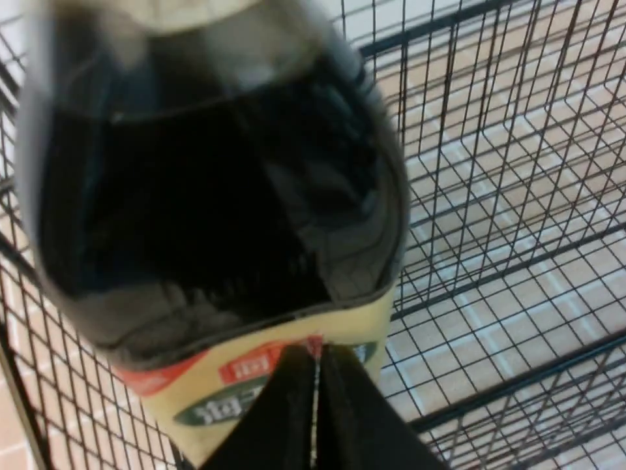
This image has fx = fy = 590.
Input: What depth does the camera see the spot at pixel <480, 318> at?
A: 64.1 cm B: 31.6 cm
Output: B: 31.6 cm
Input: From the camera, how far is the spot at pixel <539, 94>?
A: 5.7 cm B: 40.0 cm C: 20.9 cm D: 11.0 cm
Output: B: 40.0 cm
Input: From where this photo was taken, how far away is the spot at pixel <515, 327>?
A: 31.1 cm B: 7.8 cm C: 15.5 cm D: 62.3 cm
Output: A: 31.1 cm
